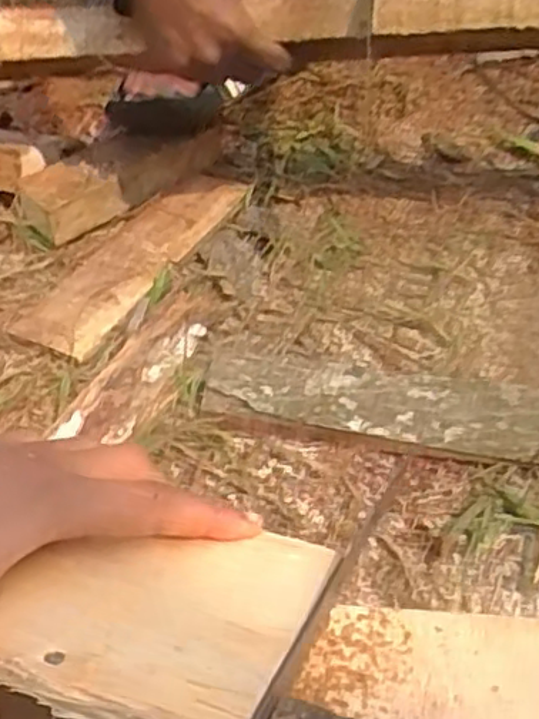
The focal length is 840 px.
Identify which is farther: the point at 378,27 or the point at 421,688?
the point at 378,27

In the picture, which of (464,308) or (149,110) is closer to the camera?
(464,308)

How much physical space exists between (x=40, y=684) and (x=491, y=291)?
48.9 cm

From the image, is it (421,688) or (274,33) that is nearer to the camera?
(421,688)

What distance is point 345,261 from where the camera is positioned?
0.68 metres

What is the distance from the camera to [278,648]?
0.27m

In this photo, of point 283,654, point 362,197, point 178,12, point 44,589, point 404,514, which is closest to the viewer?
point 283,654

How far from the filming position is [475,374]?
0.60 metres

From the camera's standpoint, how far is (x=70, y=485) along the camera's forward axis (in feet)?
1.00

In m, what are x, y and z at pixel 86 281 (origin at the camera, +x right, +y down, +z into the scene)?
(-0.147, -0.062, 0.674)

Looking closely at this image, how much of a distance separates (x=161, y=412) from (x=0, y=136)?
33.6cm

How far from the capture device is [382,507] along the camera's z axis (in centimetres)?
50.9

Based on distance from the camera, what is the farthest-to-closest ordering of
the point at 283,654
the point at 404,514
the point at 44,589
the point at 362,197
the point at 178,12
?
the point at 362,197 → the point at 178,12 → the point at 404,514 → the point at 44,589 → the point at 283,654

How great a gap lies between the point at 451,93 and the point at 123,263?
41.1 cm

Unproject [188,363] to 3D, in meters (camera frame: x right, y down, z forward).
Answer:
(-0.056, 0.003, 0.586)

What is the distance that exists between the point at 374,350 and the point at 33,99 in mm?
508

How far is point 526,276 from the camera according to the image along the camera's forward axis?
66.4 cm

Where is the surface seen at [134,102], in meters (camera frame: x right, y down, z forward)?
(-0.122, -0.231, 0.770)

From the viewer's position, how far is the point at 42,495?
0.30 metres

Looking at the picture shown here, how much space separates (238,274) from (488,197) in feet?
0.74

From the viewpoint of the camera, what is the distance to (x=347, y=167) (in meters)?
0.78

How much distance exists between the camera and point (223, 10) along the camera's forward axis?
0.61 metres

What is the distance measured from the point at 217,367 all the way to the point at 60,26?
0.984 feet
